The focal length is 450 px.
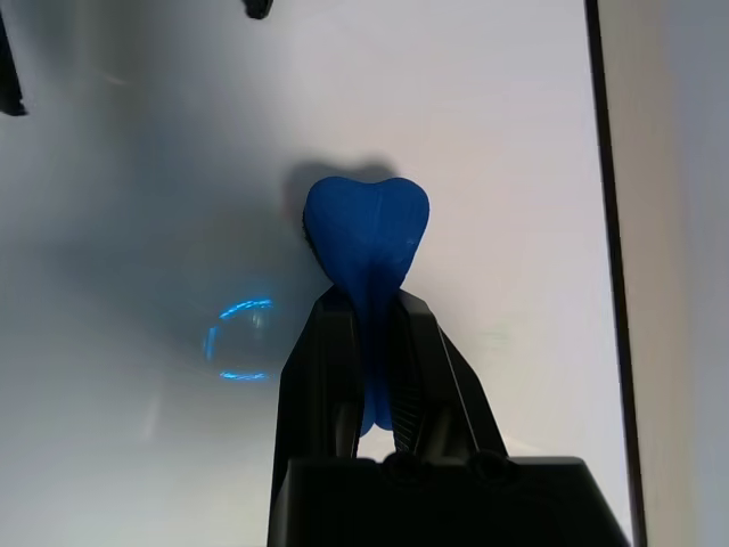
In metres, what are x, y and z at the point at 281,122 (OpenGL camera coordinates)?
(-0.027, 0.054, -0.161)

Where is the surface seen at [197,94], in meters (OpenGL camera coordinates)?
(-0.056, 0.062, -0.154)

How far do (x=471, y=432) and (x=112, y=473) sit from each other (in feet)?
0.435

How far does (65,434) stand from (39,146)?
0.316ft

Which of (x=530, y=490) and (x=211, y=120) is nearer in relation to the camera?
(x=530, y=490)

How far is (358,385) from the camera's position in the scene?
0.091m

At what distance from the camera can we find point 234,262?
15.9cm

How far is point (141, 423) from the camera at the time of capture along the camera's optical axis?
0.154 m

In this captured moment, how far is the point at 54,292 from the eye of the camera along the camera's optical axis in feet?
0.483

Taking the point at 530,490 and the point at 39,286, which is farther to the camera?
the point at 39,286

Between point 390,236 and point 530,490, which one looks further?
point 390,236

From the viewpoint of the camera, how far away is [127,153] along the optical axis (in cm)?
15.1

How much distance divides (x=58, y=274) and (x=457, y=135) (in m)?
0.151

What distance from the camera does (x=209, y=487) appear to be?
0.525 feet

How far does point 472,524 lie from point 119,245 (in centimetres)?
14.0

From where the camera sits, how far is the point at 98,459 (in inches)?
5.98

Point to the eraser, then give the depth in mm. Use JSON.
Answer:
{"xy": [368, 234], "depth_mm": 134}

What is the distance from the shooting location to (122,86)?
0.150 m
